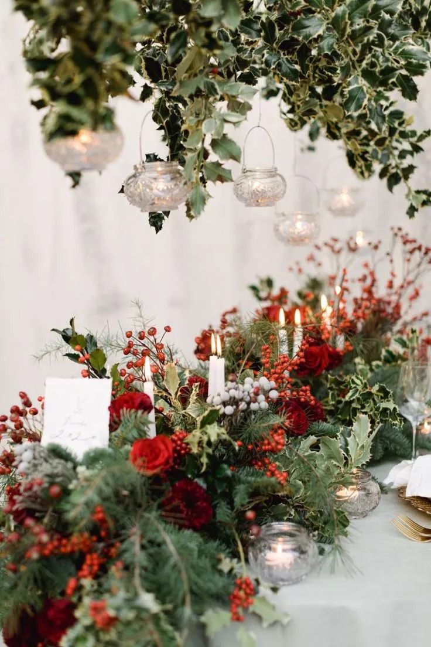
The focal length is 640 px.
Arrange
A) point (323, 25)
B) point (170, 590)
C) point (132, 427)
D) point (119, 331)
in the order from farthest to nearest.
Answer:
point (119, 331)
point (323, 25)
point (132, 427)
point (170, 590)

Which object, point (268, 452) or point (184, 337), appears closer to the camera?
point (268, 452)

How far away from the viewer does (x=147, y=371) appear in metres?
1.15

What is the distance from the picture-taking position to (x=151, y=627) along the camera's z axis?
0.75 m

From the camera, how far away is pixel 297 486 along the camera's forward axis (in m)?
1.10

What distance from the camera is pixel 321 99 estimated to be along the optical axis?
1508mm

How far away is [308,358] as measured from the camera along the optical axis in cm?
154

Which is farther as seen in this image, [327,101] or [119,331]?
[119,331]

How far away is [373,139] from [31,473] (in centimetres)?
119

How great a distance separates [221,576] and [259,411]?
31 centimetres

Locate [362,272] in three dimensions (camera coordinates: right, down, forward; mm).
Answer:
(671, -232, 2936)

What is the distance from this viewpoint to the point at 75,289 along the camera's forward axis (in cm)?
271

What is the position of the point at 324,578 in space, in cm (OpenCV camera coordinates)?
(17, 39, 98)

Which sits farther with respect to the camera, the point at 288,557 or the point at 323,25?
the point at 323,25

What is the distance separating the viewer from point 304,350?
142 centimetres

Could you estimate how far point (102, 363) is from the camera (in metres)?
1.21

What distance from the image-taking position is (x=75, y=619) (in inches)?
32.2

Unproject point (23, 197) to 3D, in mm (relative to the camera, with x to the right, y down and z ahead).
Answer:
(-776, -511, 2600)

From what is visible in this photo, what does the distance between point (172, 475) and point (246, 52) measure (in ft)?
2.91

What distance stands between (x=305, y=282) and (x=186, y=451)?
1.37 metres

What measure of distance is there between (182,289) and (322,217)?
72 cm

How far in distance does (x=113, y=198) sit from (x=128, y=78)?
1.48 m

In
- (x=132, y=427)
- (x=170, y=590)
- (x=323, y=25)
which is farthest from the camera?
(x=323, y=25)
